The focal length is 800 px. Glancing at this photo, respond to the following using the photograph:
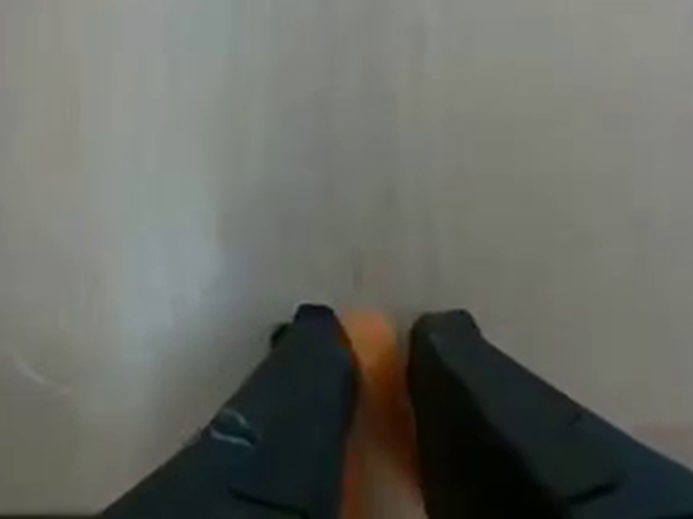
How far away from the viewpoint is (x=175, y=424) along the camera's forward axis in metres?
0.100

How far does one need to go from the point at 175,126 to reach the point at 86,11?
0.019 m

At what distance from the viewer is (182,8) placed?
100 mm

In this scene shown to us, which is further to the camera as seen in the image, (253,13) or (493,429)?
(253,13)

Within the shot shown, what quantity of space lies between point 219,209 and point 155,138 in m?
0.012

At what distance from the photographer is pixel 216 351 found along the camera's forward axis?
0.100 m

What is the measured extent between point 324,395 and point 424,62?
1.80 inches

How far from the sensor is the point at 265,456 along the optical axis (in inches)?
2.63

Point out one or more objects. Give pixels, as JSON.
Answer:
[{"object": "orange rubber band", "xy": [370, 351]}]

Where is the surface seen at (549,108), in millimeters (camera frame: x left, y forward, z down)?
(-26, 102, -19)

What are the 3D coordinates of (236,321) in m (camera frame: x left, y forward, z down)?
(0.014, 0.100, 0.008)

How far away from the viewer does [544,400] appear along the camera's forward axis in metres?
0.080

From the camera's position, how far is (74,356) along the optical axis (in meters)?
0.100

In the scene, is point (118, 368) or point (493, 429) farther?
point (118, 368)

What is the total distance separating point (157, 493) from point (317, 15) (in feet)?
0.209

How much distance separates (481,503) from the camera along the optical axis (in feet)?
0.257

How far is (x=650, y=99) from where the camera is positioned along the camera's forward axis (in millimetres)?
103
